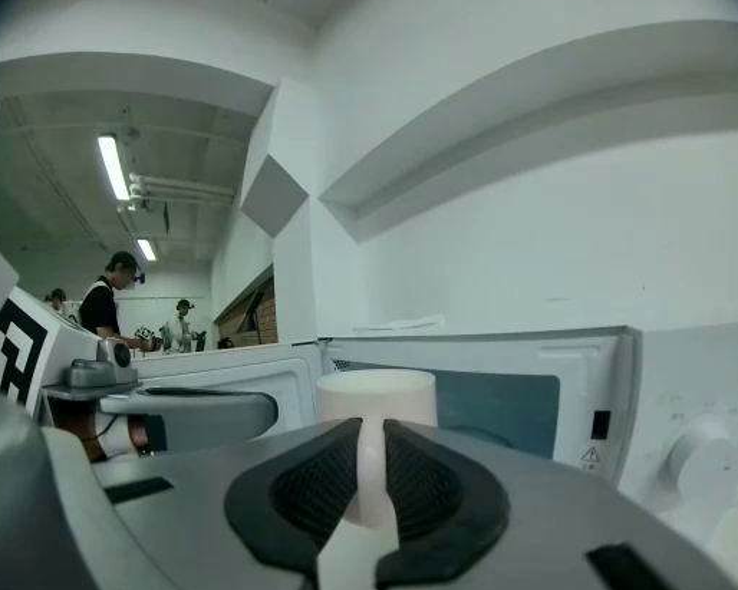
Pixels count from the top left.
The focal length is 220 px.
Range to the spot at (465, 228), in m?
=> It's roughly 0.513 meters from the lens.
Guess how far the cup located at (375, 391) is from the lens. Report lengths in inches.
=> I'd say 4.4 inches.
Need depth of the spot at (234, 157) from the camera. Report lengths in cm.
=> Around 223.4 centimeters.
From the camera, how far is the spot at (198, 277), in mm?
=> The camera is 4160 millimeters from the spot at (198, 277).
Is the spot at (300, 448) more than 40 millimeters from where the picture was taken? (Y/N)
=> Y.
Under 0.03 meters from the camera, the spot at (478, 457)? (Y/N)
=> N.
